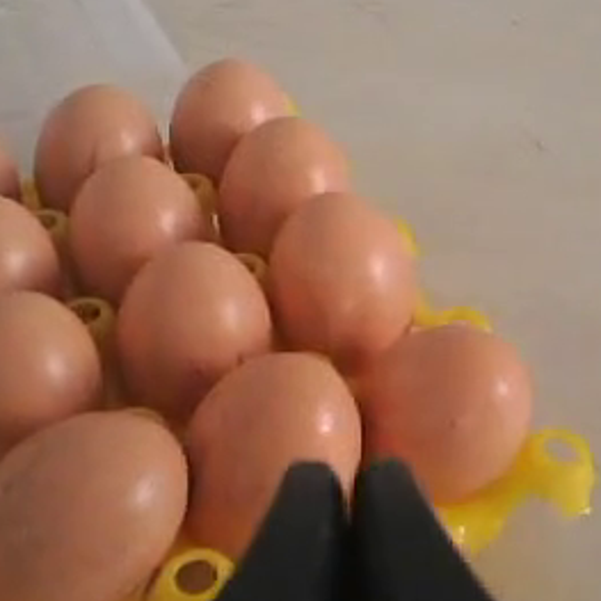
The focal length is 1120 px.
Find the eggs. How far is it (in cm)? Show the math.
Position in the image: (188, 325)
Edges: (121, 381), (248, 271)
Size in pixels = √((248 − 121)² + (381 − 271)²) = 168 px
Real size ≈ 4.1 cm
Distance = focal length × real size ÷ size in pixels = 1120 × 4.1 ÷ 168 = 27.3 cm
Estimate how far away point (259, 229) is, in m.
0.313
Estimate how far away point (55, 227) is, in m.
0.327
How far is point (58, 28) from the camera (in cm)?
55.3
